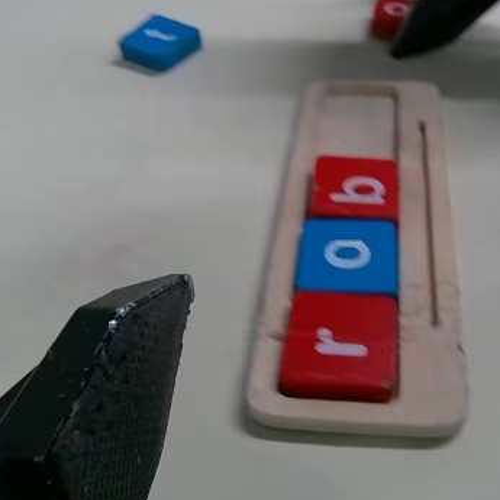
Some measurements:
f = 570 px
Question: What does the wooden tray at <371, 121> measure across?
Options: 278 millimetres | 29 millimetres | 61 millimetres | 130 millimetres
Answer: 61 millimetres

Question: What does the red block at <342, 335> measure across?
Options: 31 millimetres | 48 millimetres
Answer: 31 millimetres

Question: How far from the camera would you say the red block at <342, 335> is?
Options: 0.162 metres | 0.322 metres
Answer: 0.162 metres

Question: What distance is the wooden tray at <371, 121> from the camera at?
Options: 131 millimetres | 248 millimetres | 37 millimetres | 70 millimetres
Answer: 248 millimetres

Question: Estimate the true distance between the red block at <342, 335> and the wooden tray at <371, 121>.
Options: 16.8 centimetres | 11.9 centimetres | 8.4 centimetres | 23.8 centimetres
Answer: 11.9 centimetres

